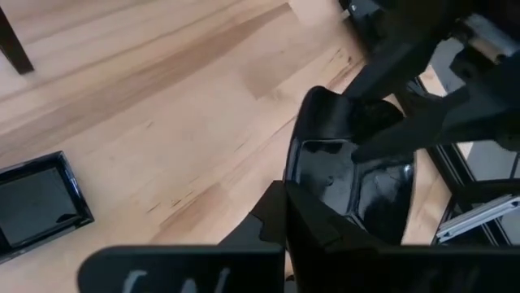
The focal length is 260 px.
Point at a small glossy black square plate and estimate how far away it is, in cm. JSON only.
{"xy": [44, 207], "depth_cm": 20.3}
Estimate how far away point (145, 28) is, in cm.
27.6
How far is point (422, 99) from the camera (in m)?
0.47
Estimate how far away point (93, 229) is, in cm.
22.1
